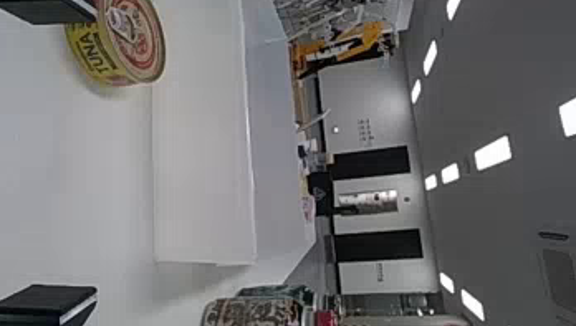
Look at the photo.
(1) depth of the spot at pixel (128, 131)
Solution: 11.5 inches
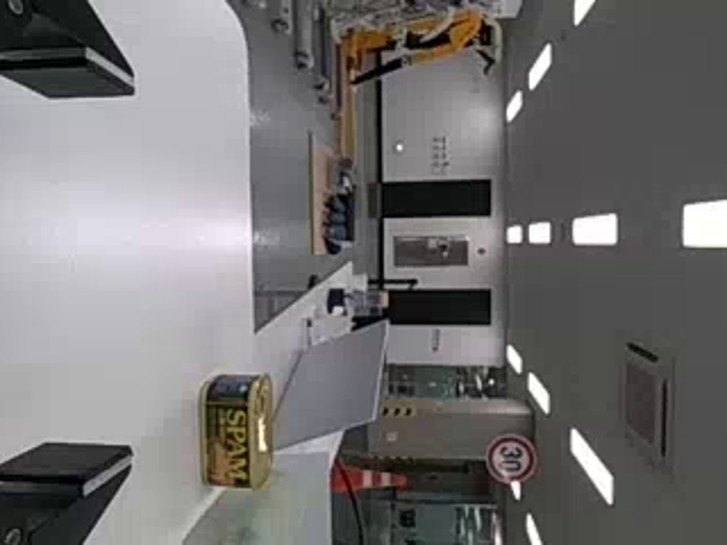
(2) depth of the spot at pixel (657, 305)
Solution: 145.6 inches
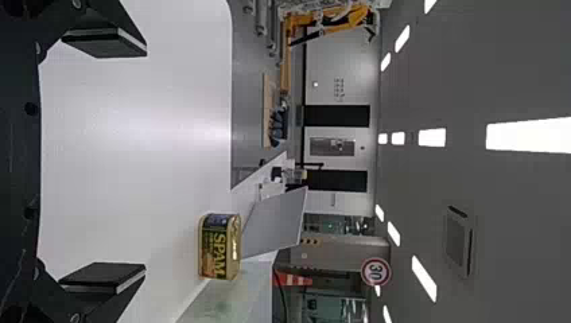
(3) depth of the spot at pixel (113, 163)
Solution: 10.7 inches
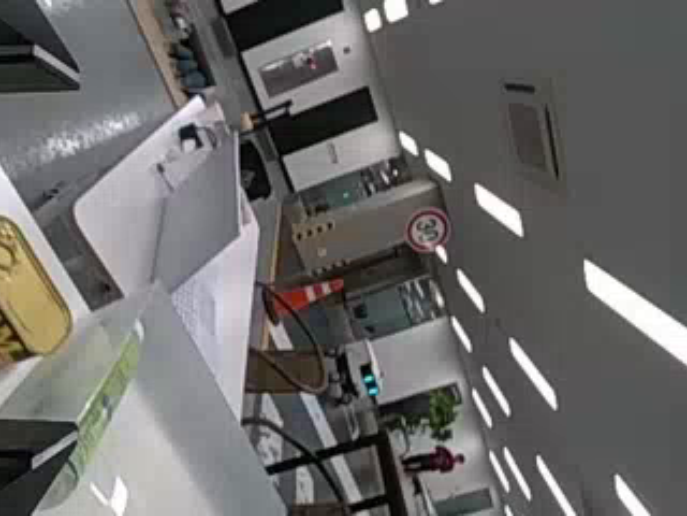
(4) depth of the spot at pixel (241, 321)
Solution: 51.0 inches
